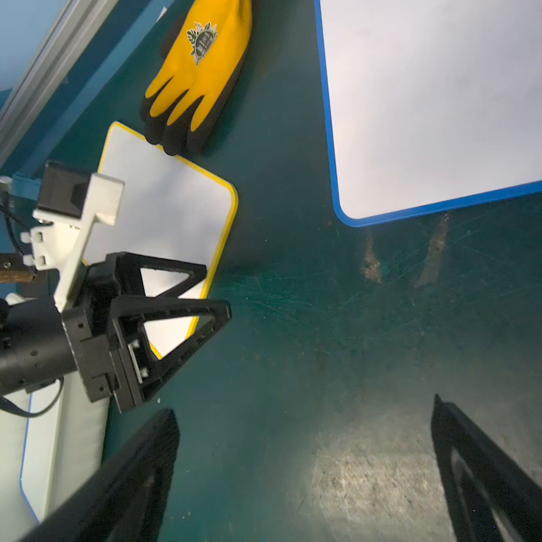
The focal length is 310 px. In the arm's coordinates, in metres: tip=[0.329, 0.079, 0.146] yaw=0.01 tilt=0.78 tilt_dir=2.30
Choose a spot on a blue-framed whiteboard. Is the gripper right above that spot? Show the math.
Blue-framed whiteboard: pixel (521, 91)
Where the gripper would land: (409, 353)
Gap right in the picture ≈ 0.072 m
Gap up in the picture ≈ 0.153 m
Picture right, in the arm's axes = (cos(yaw), sin(yaw)) = (cos(0.01), sin(0.01)) = (1.000, 0.010)
Picture up, in the arm's axes = (-sin(yaw), cos(yaw)) = (-0.010, 1.000)
Move = gap right × picture right + gap up × picture up = 0.072 × (1.000, 0.010) + 0.153 × (-0.010, 1.000) = (0.070, 0.154) m
New position = tip + move = (0.329, 0.079) + (0.070, 0.154) = (0.399, 0.233) m
Distance to move = √(0.070² + 0.154²) = 0.169 m
Lined up (within 0.02 m)? 0.169 ≥ 0.02, so no
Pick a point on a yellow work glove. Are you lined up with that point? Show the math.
Yellow work glove: pixel (201, 77)
Where the gripper would land: (409, 353)
Gap right in the picture ≈ -0.192 m
Gap up in the picture ≈ 0.242 m
Picture right, in the arm's axes = (cos(yaw), sin(yaw)) = (cos(0.01), sin(0.01)) = (1.000, 0.010)
Picture up, in the arm's axes = (-sin(yaw), cos(yaw)) = (-0.010, 1.000)
Move = gap right × picture right + gap up × picture up = -0.192 × (1.000, 0.010) + 0.242 × (-0.010, 1.000) = (-0.194, 0.240) m
New position = tip + move = (0.329, 0.079) + (-0.194, 0.240) = (0.135, 0.319) m
Distance to move = √((-0.194)² + 0.240²) = 0.309 m
Lined up (within 0.02 m)? 0.309 ≥ 0.02, so no
